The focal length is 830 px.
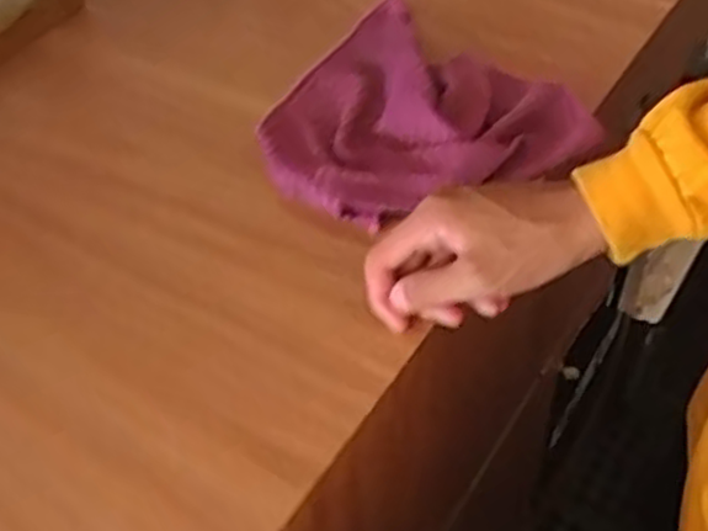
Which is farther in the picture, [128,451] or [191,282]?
[191,282]

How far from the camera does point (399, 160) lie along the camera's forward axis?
0.56 m

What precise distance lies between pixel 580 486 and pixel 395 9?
3.218ft

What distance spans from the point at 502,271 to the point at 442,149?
0.16 meters

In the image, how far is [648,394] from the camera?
1.45 meters

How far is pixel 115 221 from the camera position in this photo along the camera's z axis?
1.854ft

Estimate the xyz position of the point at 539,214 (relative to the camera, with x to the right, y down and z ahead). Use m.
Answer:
(0.097, -0.026, 0.432)

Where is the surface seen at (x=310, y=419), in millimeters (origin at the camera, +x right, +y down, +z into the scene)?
(-23, 83, 446)

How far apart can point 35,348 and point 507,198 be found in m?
0.29

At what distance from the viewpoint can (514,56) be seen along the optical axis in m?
0.65

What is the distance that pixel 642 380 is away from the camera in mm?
1450

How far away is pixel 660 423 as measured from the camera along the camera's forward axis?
1.45 m

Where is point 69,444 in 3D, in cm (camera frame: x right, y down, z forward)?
(-15.4, 9.6, 44.7)

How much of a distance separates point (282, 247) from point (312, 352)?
8.9 centimetres

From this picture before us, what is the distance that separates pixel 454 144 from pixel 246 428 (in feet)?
0.78

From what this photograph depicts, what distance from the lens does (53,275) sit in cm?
53.0

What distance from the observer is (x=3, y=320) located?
19.77 inches

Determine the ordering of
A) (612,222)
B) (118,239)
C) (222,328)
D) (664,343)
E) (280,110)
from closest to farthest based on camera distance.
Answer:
(612,222), (222,328), (118,239), (280,110), (664,343)

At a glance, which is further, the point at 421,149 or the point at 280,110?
the point at 280,110

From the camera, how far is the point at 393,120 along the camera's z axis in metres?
0.59

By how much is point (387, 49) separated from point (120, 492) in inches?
15.95

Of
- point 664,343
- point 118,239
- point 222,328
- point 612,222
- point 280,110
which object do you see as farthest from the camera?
point 664,343

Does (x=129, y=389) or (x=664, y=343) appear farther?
(x=664, y=343)
